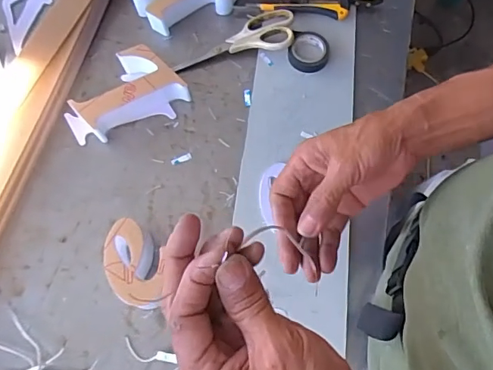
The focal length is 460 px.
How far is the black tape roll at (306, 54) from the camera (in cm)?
65.9
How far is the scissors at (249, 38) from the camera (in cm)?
66.7
